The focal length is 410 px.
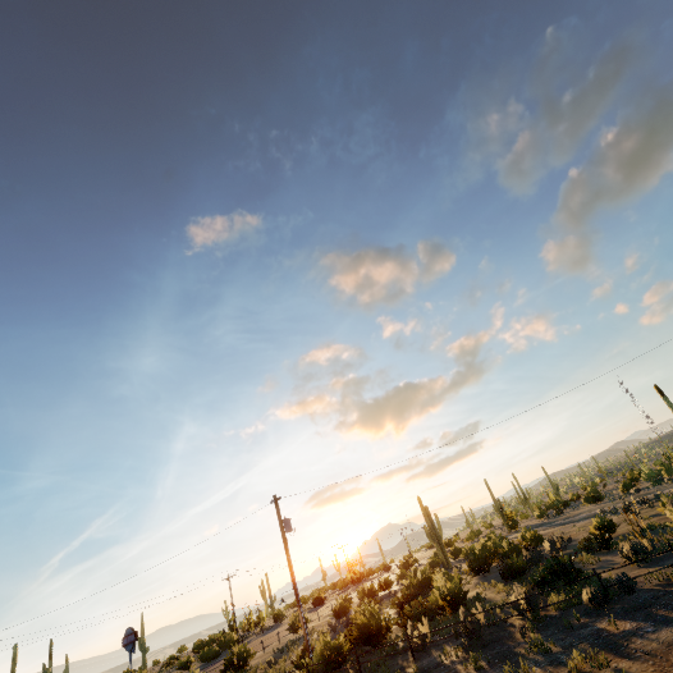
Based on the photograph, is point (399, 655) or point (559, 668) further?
point (399, 655)

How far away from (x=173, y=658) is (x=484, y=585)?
72845 mm

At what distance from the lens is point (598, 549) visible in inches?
937

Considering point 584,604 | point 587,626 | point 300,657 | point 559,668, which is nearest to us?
point 559,668

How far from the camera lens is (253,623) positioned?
77829mm

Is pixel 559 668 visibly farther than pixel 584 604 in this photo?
No

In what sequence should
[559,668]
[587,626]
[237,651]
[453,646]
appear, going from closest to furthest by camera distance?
1. [559,668]
2. [587,626]
3. [453,646]
4. [237,651]

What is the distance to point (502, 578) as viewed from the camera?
83.3ft

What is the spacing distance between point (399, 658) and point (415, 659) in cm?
144

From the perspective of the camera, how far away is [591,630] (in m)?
12.5

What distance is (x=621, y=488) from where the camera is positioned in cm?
5873

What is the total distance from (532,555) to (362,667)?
563 inches

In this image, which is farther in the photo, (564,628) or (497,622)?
(497,622)

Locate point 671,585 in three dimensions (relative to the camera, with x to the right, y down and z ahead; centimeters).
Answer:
(1126, 834, 1356)

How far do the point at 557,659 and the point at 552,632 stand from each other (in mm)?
2816

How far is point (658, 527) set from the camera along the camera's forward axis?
23.8 meters

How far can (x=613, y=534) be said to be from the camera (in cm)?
2779

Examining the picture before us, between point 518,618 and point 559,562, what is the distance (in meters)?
3.31

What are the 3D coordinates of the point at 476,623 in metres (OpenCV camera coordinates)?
(5.41, 10.97, 15.75)

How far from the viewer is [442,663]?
14978 mm

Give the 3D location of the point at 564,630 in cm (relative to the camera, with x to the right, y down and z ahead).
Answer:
(750, 958, 1336)

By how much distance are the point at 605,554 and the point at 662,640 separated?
15.0 metres

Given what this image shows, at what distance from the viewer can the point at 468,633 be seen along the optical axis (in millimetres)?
15735
